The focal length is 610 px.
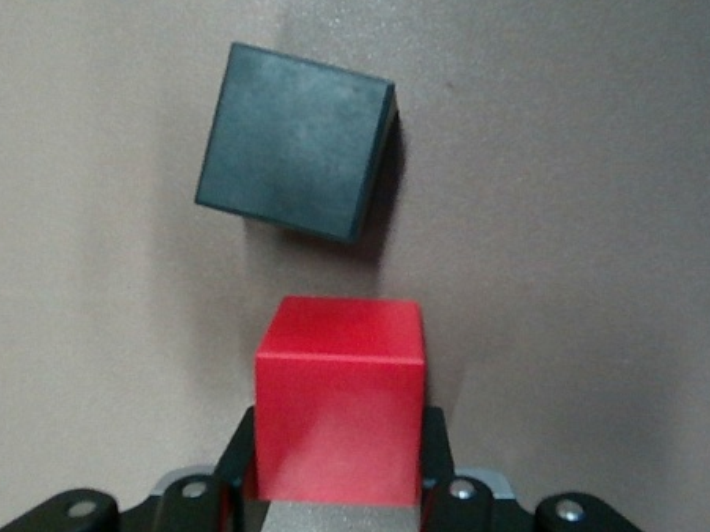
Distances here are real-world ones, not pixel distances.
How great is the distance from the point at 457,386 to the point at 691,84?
10.3cm

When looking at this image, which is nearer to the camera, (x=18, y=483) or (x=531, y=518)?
(x=531, y=518)

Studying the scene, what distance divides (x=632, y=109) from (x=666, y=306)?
54 millimetres

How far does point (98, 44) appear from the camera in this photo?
0.172 metres

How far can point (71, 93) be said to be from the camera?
0.174 metres

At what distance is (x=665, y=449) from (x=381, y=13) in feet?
0.471

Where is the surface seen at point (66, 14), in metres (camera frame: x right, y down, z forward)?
(-0.081, -0.071, 0.172)

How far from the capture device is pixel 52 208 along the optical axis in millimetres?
179

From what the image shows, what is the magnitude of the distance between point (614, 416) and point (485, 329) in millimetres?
43

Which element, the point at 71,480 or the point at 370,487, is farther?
the point at 71,480

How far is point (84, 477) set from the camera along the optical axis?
188mm

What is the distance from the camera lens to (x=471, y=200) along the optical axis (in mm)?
165

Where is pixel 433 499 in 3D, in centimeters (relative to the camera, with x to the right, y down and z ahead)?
(1.5, 4.4, 11.6)

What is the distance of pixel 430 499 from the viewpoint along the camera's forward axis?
11.7 centimetres

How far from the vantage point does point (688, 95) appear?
0.511 ft

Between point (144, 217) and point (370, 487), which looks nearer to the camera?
point (370, 487)

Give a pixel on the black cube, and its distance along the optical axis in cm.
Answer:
(298, 140), 13.1 cm

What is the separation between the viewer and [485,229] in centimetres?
16.6

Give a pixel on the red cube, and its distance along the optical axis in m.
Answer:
(342,399), 0.129 m
